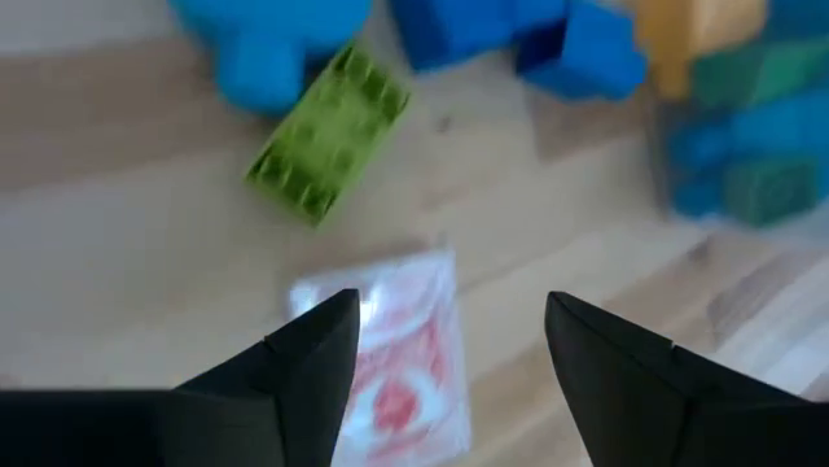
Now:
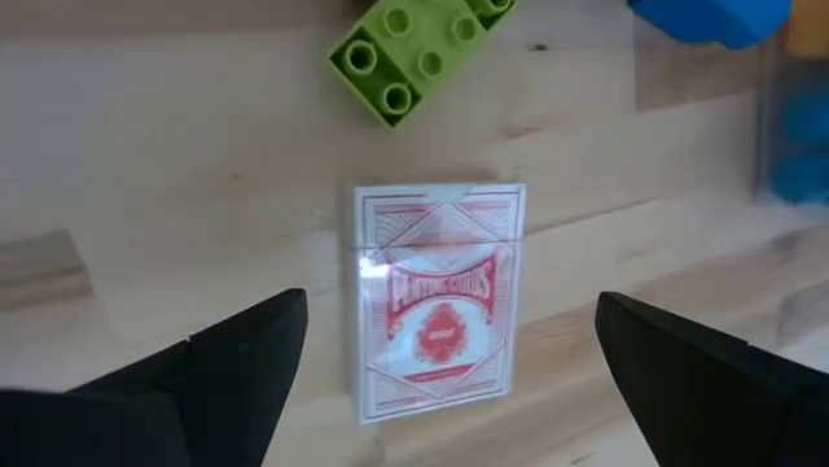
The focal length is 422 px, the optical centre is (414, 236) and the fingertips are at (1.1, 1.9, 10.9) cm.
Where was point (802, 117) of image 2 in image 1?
[684, 148]
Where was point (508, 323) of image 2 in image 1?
[458, 381]
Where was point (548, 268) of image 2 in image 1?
[486, 320]
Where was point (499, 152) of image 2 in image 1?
[424, 224]
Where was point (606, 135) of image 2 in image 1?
[518, 191]
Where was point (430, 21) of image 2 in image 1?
[337, 125]
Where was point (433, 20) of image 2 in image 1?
[339, 123]
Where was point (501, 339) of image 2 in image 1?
[454, 397]
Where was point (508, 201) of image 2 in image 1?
[438, 266]
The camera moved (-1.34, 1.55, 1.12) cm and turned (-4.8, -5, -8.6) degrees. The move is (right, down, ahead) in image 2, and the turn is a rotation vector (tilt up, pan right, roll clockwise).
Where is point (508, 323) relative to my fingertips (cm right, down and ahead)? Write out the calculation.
Same point in image 1: (458, 381)
Lens distortion: small
Corrected for the turn = (458, 381) rotated by (4.8, 5, 8.6) degrees = (475, 351)
Parallax in x = 475 - 508 = -33 px
Pixels from centre = 475 - 414 = 61 px
Depth = (focal length × move right - pixels from centre × move ahead) / parallax = (422 × (-1.34) - 61 × 1.12) / (-33) = (-565.48 - 68.32) / (-33) = -633.8 / (-33) = 19.2 cm
Right of the camera = (x - centre x) × depth / focal length = (508 - 414) × 19.2 / 422 = 4.3 cm
Down from the camera = (y - centre y) × depth / focal length = (323 - 236) × 19.2 / 422 = 4.0 cm
Offset = (right, down, depth) - fingertips = (4.3, 4.0, 19.2) - (1.1, 1.9, 10.9) = (3.2, 2.1, 8.3) cm
Is that point where the fingertips would close? no
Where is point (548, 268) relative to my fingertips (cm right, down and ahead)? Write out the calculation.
Same point in image 1: (486, 320)
Lens distortion: small
Corrected for the turn = (486, 320) rotated by (4.8, 5, 8.6) degrees = (512, 298)
Parallax in x = 512 - 548 = -36 px
Pixels from centre = 512 - 414 = 98 px
Depth = (focal length × move right - pixels from centre × move ahead) / parallax = (422 × (-1.34) - 98 × 1.12) / (-36) = (-565.48 - 109.76) / (-36) = -675.24 / (-36) = 18.8 cm
Right of the camera = (x - centre x) × depth / focal length = (548 - 414) × 18.8 / 422 = 6.0 cm
Down from the camera = (y - centre y) × depth / focal length = (268 - 236) × 18.8 / 422 = 1.4 cm
Offset = (right, down, depth) - fingertips = (6.0, 1.4, 18.8) - (1.1, 1.9, 10.9) = (4.9, -0.5, 7.9) cm
Is that point where the fingertips would close? no
